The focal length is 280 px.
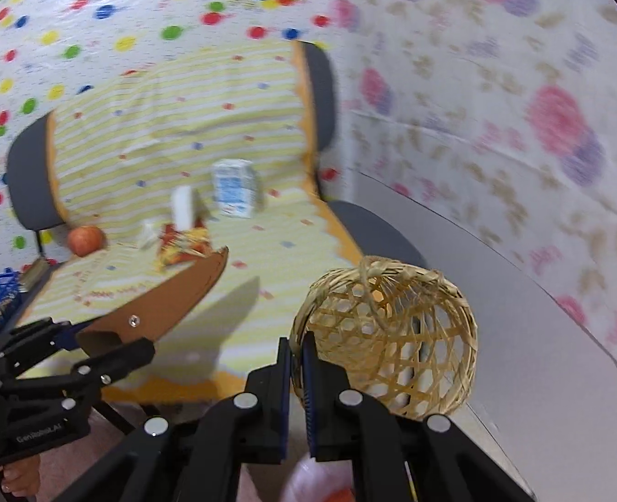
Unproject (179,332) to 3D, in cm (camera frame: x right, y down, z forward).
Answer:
(-13.5, 8.4, 26.6)

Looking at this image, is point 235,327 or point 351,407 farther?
point 235,327

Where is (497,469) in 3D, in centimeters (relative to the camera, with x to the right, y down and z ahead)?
(4.8, 5.1, 4.2)

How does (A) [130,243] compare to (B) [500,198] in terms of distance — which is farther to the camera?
(A) [130,243]

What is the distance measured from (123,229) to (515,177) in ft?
2.50

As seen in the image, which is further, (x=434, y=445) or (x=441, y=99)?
(x=441, y=99)

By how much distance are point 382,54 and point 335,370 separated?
0.74m

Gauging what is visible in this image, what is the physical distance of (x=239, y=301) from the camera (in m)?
0.31

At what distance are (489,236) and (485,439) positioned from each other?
50.5 cm

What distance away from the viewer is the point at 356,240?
0.39m

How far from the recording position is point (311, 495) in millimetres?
311

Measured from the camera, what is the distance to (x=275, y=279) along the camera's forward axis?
1.115 feet

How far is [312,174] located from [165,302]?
468 mm

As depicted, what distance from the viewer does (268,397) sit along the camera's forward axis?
0.07 meters

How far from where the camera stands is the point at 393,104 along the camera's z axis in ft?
2.01

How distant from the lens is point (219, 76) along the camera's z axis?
0.46 m

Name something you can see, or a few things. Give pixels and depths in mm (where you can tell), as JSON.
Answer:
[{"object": "chair", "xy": [330, 100], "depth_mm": 508}, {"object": "small woven bamboo basket", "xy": [389, 335]}]

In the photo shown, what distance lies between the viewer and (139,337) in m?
0.15
